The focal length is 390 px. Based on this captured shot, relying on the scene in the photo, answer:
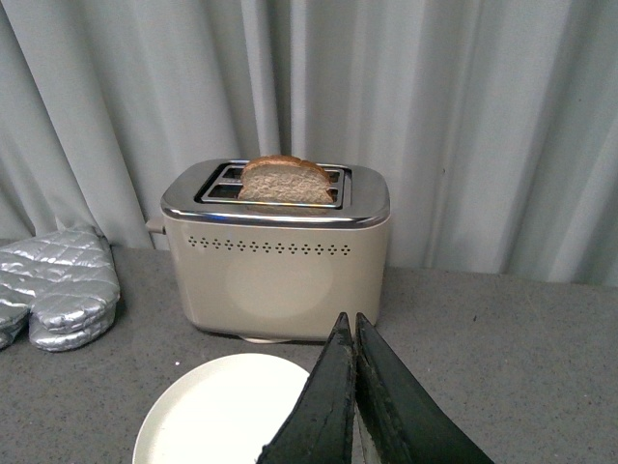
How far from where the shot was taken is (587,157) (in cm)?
50.4

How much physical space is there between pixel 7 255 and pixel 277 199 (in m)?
0.475

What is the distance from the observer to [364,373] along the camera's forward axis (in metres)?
0.079

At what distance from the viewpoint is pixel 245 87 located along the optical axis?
534 mm

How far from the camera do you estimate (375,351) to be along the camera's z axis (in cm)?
8.2

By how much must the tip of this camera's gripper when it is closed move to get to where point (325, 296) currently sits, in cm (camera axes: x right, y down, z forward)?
(1.0, 4.3, 32.5)

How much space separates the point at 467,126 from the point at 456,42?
0.111 metres

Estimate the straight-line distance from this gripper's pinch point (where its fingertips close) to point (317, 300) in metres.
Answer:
0.332

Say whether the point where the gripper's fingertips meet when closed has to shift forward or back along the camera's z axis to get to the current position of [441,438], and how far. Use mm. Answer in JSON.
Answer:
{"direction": "back", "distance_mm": 40}

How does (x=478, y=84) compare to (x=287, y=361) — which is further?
(x=478, y=84)

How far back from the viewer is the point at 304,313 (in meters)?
0.440

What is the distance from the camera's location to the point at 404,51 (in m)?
0.477

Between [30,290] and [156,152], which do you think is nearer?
[30,290]

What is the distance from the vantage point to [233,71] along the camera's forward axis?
1.730 ft

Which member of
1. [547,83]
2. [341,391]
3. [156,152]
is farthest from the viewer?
[156,152]

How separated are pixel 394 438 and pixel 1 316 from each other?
0.560 m

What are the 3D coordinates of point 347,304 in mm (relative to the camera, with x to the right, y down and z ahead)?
(42, 76, 432)

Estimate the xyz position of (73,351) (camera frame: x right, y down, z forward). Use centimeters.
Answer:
(-29.1, 14.2, 47.1)

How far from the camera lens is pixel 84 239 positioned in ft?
2.061

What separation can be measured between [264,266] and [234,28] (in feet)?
1.048

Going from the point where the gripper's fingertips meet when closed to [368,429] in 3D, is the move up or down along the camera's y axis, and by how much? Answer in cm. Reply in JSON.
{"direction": "down", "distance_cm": 1.7}

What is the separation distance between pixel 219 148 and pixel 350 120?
0.635 ft

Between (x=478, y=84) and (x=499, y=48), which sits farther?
(x=478, y=84)

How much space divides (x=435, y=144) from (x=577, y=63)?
189mm

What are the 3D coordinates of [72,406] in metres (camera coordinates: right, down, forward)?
(-0.251, 0.180, 0.405)

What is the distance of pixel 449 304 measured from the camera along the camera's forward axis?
0.539 m

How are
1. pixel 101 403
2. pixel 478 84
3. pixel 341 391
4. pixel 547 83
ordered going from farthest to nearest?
pixel 478 84
pixel 547 83
pixel 101 403
pixel 341 391
